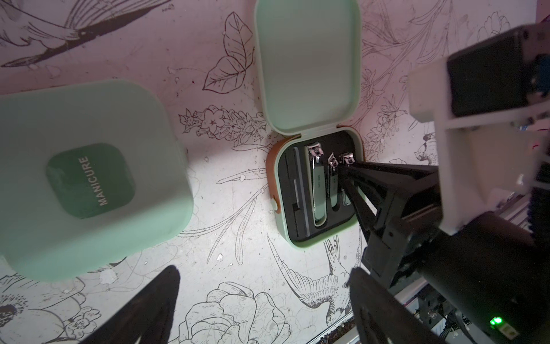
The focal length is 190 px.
The off-center distance of the open case @ column 280, row 191 from the gripper centerline is 1.4 cm to the right.
Relative to the gripper, the shut case @ column 89, row 178 is on the left.
The along-axis distance from the fingertips to the shut case @ column 89, row 178 works out to 4.3 cm.
